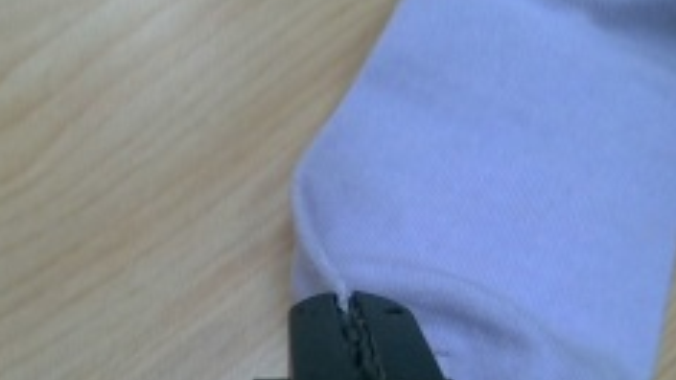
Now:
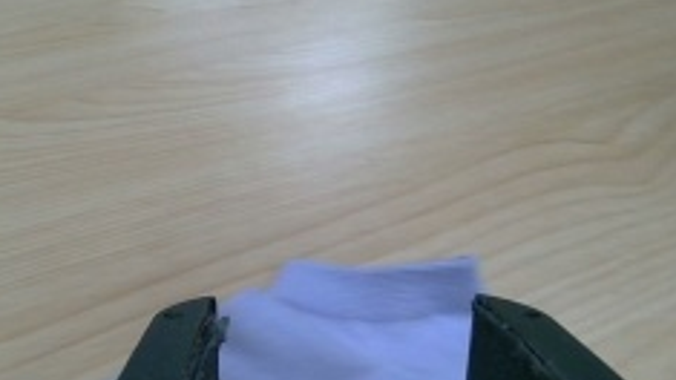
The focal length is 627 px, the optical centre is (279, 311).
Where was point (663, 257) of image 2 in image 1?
out of view
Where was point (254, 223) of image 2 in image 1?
out of view
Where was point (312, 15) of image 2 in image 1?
out of view
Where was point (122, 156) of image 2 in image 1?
out of view
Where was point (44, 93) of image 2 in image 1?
out of view
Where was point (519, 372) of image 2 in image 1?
on the gripper
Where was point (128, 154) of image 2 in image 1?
out of view
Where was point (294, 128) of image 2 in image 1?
out of view
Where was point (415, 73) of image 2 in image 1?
out of view
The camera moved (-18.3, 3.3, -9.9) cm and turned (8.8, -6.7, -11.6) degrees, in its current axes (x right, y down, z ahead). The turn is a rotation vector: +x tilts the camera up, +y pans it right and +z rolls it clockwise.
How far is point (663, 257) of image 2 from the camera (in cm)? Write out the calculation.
In image 1: out of view, so can't triangulate
Depth ≈ 22.3 cm
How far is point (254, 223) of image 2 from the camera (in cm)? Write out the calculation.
In image 1: out of view, so can't triangulate
Depth ≈ 22.2 cm
